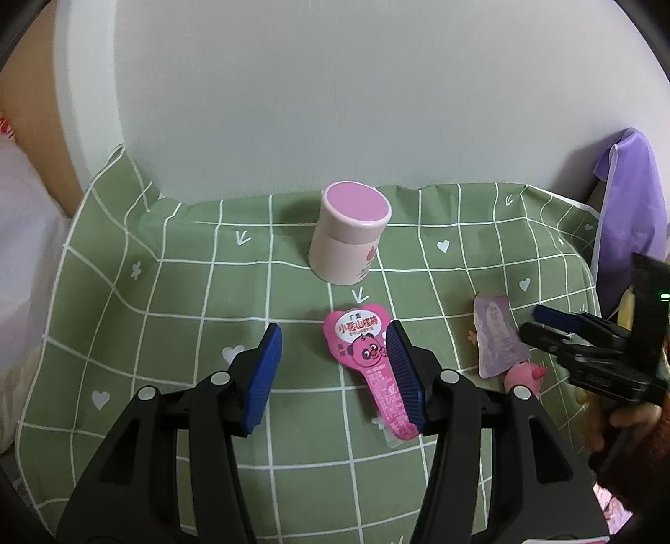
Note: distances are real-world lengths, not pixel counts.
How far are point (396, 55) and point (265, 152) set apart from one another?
0.452 ft

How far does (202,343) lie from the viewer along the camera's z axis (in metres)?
0.145

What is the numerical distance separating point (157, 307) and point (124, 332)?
3.2 centimetres

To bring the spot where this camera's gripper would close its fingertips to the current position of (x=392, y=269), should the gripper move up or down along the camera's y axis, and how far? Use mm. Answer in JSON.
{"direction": "up", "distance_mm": 35}

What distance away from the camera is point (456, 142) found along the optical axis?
207mm

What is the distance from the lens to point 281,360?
0.152 meters

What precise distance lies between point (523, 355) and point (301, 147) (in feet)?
0.886

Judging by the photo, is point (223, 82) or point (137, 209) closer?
point (223, 82)

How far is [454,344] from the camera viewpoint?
7.32 inches

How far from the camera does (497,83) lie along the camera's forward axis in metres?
0.152

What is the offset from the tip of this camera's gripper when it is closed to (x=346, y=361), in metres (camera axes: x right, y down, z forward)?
(0.010, 0.020, 0.018)

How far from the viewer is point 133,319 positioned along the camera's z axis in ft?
0.457

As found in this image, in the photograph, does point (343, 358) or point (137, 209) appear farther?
point (137, 209)

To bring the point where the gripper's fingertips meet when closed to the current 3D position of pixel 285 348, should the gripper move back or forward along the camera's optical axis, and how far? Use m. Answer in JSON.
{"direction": "forward", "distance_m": 0.027}

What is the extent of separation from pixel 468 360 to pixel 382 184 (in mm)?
179

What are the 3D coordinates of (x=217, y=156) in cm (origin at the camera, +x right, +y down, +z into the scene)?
(-9.9, -9.9, 19.5)

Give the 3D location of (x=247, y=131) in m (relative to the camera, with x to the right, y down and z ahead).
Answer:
(-0.069, -0.114, 0.183)

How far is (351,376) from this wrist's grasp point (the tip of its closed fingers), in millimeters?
44

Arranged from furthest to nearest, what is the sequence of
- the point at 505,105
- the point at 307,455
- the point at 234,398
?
the point at 505,105 → the point at 307,455 → the point at 234,398

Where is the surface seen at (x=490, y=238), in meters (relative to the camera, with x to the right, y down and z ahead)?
(0.172, -0.034, 0.238)

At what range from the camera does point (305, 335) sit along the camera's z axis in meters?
0.166

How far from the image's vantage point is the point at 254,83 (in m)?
0.151

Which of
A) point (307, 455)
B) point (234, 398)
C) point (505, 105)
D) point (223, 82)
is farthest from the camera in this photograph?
point (505, 105)

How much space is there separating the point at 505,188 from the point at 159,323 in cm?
35.1

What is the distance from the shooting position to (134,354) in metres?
0.125

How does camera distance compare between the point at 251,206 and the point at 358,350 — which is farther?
the point at 251,206

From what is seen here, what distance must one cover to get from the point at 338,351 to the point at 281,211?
13.8 centimetres
